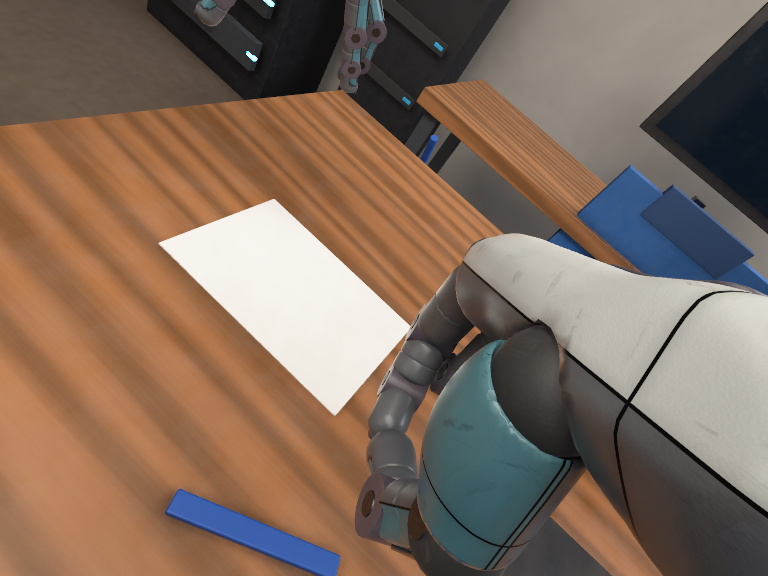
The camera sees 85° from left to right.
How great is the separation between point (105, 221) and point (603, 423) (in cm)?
48.9

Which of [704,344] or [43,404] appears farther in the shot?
[43,404]

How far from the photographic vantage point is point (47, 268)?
1.212 ft

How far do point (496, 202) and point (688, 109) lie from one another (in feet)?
3.608

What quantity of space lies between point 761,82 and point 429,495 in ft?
5.224

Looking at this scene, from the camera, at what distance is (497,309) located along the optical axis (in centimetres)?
11.8

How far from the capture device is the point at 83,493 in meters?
0.289

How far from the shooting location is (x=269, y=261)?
502mm

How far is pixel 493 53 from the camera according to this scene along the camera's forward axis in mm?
2007

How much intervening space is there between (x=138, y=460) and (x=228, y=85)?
2.212m

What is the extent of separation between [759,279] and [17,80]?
2367mm

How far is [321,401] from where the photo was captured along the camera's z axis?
16.59 inches

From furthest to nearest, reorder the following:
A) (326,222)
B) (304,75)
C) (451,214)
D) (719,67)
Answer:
(304,75) > (719,67) > (451,214) > (326,222)

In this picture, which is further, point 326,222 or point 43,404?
point 326,222

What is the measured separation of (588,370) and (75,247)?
1.508ft

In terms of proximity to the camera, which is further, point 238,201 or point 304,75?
point 304,75

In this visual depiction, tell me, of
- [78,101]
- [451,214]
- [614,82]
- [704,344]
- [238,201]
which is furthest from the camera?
[614,82]

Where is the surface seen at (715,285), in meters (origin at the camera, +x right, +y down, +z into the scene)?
(0.060, 0.000, 0.075)

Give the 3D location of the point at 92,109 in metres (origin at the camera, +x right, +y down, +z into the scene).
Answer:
(-1.077, -0.659, 1.539)

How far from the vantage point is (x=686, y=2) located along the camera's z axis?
1.616 m

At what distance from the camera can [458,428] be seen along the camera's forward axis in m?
0.100

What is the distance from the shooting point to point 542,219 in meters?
2.229

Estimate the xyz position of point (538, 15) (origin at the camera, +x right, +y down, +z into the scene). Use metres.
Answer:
(0.689, -1.215, 1.859)
